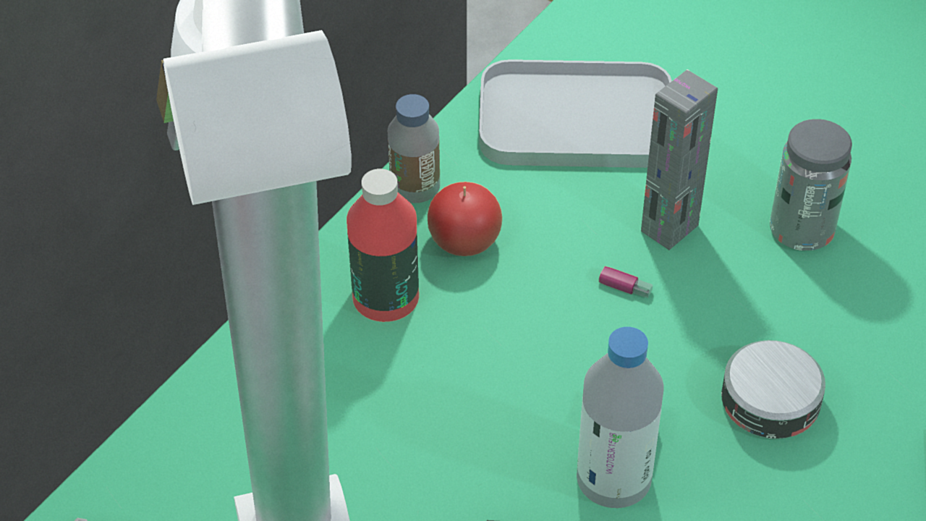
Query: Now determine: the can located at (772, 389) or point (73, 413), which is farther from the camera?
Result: point (73, 413)
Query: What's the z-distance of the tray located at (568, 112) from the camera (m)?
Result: 1.77 m
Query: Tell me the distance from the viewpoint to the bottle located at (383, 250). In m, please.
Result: 1.52 m
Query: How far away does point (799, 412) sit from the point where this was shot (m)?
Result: 1.49 m
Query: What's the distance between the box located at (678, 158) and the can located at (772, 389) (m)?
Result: 0.22 m
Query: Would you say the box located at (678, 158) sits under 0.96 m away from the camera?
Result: no
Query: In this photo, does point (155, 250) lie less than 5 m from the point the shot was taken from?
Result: yes
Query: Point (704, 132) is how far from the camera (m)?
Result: 1.57 m
